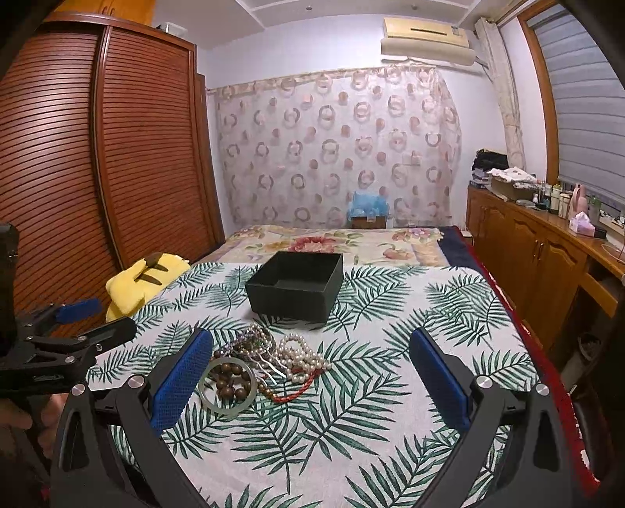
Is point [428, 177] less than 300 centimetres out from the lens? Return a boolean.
true

